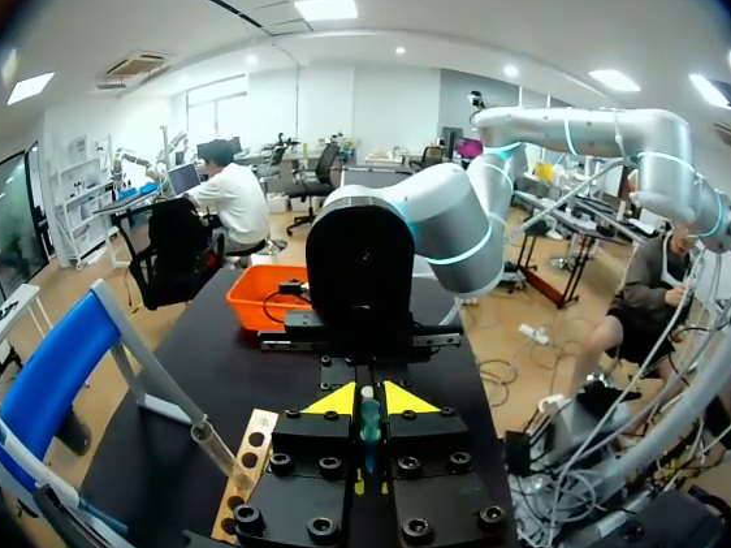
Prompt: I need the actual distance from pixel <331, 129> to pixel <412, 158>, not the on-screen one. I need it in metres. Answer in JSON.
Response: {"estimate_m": 1.595}

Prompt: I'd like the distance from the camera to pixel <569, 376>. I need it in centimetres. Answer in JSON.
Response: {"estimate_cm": 130.3}

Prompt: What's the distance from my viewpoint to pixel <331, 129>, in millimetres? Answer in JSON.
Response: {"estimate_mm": 4551}

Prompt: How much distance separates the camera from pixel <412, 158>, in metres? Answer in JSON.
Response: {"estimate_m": 4.377}

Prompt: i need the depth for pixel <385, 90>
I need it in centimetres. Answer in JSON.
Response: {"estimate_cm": 417.9}

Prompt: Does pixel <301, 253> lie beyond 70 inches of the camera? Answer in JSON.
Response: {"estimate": true}

